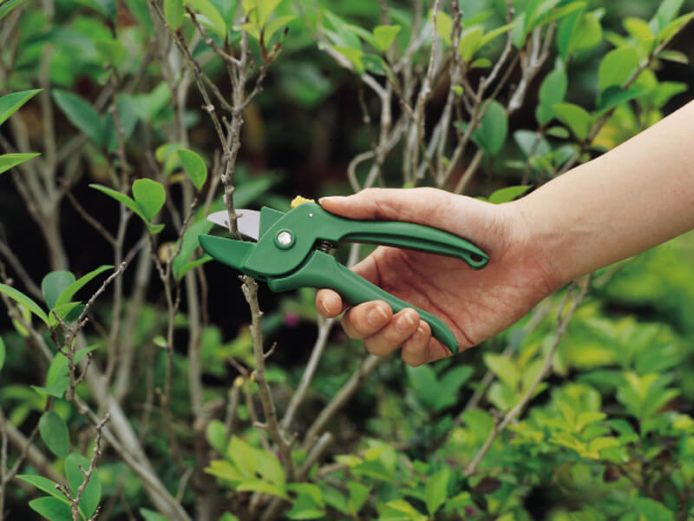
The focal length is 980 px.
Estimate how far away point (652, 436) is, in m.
0.74
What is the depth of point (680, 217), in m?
0.63
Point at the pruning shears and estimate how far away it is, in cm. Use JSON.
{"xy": [313, 260], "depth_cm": 63.0}
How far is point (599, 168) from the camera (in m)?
0.65
